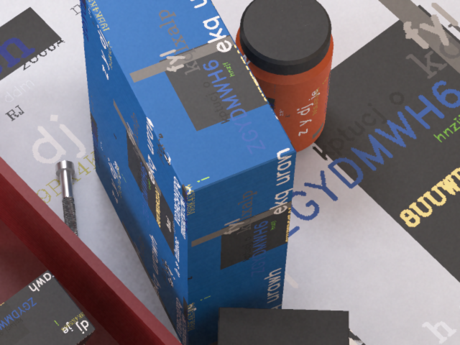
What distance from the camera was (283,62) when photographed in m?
1.084

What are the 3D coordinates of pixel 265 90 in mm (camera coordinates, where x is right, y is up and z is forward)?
(22, 51, 1108)

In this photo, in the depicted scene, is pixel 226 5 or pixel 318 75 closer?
pixel 318 75

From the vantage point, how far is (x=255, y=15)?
110.0 cm

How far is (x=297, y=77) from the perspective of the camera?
109.8 cm

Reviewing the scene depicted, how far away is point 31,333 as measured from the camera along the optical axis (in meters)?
1.019

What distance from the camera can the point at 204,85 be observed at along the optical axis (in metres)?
0.961

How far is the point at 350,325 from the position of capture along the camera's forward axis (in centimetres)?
111.6

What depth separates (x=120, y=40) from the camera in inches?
38.36

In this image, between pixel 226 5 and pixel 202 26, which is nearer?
pixel 202 26

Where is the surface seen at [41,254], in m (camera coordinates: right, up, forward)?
(-0.118, -0.051, 1.120)

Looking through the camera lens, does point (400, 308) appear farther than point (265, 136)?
Yes

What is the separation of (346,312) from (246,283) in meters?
0.062

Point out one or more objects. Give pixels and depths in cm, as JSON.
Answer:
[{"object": "bolt", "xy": [67, 192], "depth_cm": 114.9}]

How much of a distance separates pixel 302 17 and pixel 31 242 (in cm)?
22.0

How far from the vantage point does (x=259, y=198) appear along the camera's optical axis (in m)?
0.967

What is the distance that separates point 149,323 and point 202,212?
0.109 meters

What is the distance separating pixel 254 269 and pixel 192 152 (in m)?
0.125
